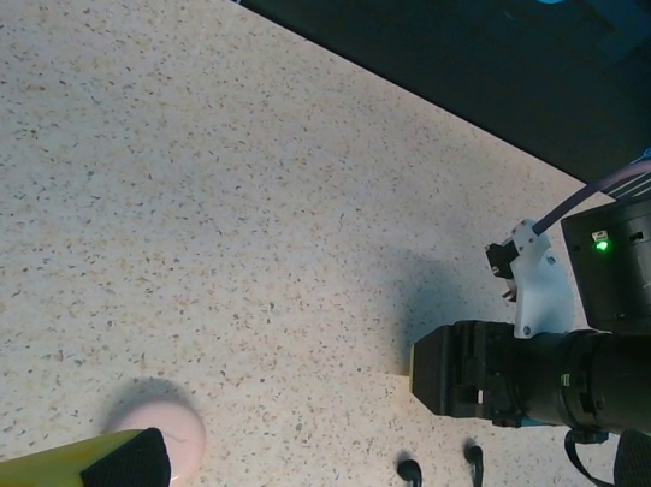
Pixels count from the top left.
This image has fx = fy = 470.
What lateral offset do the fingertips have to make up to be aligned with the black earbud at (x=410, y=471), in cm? 1.4 cm to the right
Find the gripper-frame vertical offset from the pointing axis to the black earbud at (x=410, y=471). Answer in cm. 19.5 cm down
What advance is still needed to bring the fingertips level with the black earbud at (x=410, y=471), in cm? approximately 16.7 cm
